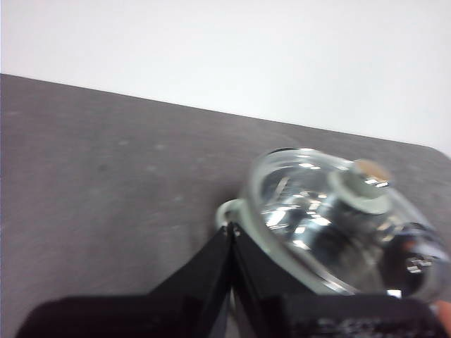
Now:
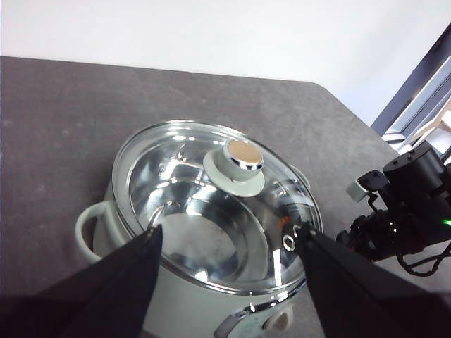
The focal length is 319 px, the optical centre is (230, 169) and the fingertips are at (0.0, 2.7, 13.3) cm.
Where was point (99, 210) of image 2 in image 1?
[235, 205]
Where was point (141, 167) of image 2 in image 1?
[269, 182]
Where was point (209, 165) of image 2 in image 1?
[337, 180]
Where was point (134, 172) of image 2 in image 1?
[264, 183]
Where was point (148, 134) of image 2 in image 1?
[278, 156]
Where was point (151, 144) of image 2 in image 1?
[280, 165]
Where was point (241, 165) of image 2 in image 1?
[369, 182]
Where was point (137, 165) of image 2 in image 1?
[267, 178]
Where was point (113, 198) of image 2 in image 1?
[248, 197]
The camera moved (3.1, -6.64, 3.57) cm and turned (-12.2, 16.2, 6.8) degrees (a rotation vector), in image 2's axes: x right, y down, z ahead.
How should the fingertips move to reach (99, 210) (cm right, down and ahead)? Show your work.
Same point in image 1: (235, 205)
Lens distortion: small
With the camera's turn undone = (235, 205) rotated by (12.2, -16.2, -6.8) degrees = (143, 141)
Shift in y = 141 − 210 = -69 px
Pixels from centre = 141 − 169 = -28 px
Depth = (focal length × move down − pixels from centre × move ahead) / shift = (319 × (-6.64) − (-28) × 3.57) / (-69) = (-2118.16 − (-99.96)) / (-69) = -2018.2 / (-69) = 29.2 cm
Right of the camera = (x − centre x) × depth / focal length = (99 − 230) × 29.2 / 319 = -12.0 cm
Down from the camera = (y − centre y) × depth / focal length = (210 − 169) × 29.2 / 319 = 3.8 cm
Offset = (right, down, depth) − fingertips = (-12.0, 3.8, 29.2) − (0.0, 2.7, 13.3) = (-12.0, 1.1, 15.9) cm
Between the fingers? no
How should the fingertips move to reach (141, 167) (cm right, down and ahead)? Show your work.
Same point in image 1: (269, 182)
Lens distortion: small
With the camera's turn undone = (269, 182) rotated by (12.2, -16.2, -6.8) degrees = (175, 114)
Shift in y = 114 − 167 = -53 px
Pixels from centre = 114 − 169 = -55 px
Depth = (focal length × move down − pixels from centre × move ahead) / shift = (319 × (-6.64) − (-55) × 3.57) / (-53) = (-2118.16 − (-196.35)) / (-53) = -1921.81 / (-53) = 36.3 cm
Right of the camera = (x − centre x) × depth / focal length = (141 − 230) × 36.3 / 319 = -10.1 cm
Down from the camera = (y − centre y) × depth / focal length = (167 − 169) × 36.3 / 319 = -0.2 cm
Offset = (right, down, depth) − fingertips = (-10.1, -0.2, 36.3) − (0.0, 2.7, 13.3) = (-10.1, -2.9, 23.0) cm
Between the fingers? no
